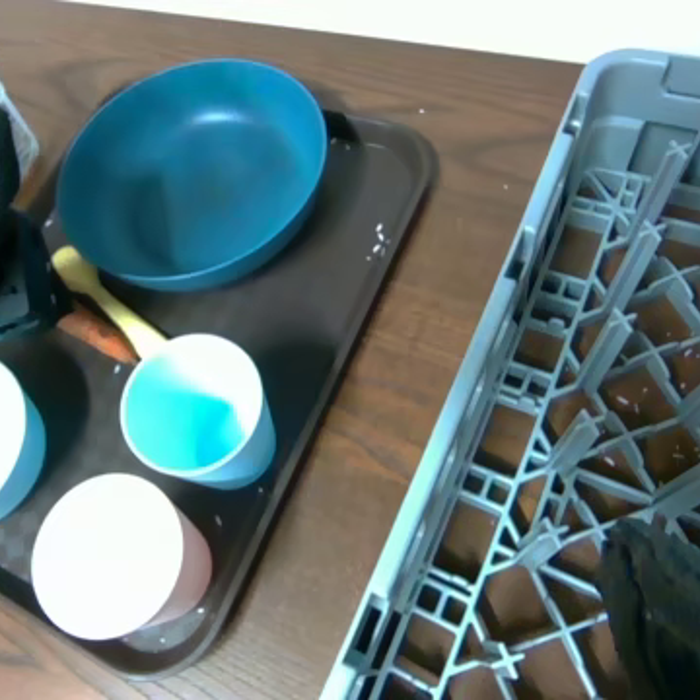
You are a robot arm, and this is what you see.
If this image were displayed mirrored, would the pink cup show up on the right or left half?
Right

Which side of the frame should the arm head for if it wants to avoid the pink cup: left or right?
Right

